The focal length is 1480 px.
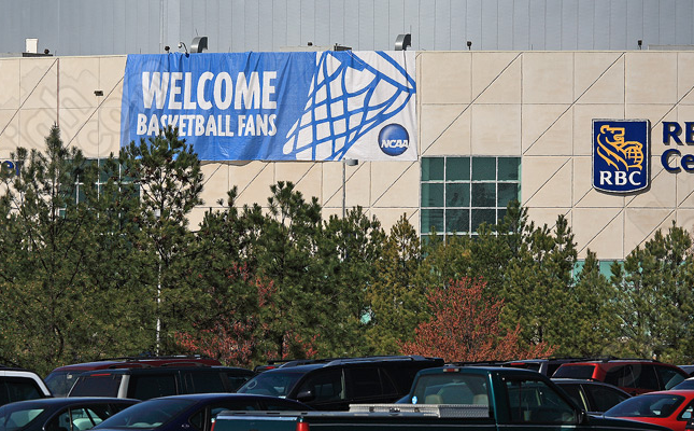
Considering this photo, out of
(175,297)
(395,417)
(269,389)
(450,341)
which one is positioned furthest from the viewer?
(450,341)

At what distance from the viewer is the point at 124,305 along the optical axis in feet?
131

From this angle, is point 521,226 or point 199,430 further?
point 521,226

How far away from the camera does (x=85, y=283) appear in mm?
40099

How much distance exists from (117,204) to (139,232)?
1029 mm

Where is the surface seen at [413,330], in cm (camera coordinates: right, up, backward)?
(259, -444, -5758)

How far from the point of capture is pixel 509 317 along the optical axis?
60446 mm

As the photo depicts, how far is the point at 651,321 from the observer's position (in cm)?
6201

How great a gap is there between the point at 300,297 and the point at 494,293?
1888cm

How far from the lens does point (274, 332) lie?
44.8 meters

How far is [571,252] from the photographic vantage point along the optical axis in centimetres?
6717

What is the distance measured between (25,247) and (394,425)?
26642 millimetres

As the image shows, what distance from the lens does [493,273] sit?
65.2 metres

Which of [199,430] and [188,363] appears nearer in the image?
[199,430]

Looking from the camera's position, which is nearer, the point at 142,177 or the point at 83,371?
the point at 83,371

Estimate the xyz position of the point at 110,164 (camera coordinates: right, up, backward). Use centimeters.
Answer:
(-702, 152, -4389)

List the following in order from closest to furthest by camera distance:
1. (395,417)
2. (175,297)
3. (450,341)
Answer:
(395,417)
(175,297)
(450,341)

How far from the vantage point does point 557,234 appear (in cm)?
6672

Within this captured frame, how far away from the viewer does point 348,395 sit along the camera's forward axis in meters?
23.9

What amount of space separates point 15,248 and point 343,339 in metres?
11.3

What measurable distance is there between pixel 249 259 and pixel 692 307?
76.8 feet

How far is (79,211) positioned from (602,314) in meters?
27.6

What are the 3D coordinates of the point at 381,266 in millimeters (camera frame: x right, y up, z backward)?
(1500, -2228, -64670)
